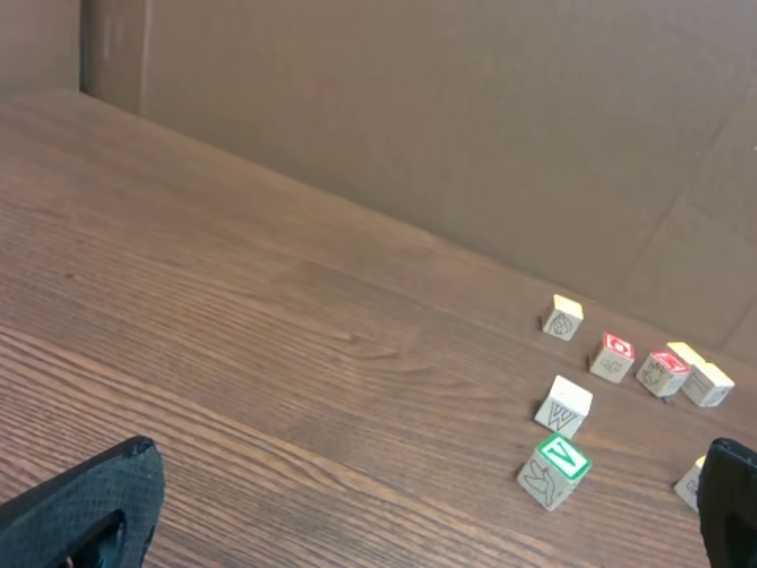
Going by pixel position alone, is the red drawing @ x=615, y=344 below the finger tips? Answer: no
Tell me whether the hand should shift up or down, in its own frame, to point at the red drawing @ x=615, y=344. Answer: down
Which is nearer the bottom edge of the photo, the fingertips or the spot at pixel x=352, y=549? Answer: the spot at pixel x=352, y=549
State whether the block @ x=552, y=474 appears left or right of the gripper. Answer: right
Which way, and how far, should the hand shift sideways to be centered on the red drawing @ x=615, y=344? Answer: 17.9 cm to the right
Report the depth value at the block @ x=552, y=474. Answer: 31.3 cm
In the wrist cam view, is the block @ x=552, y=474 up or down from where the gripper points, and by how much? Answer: 16.9 cm down
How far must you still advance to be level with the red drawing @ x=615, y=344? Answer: 33.3 cm
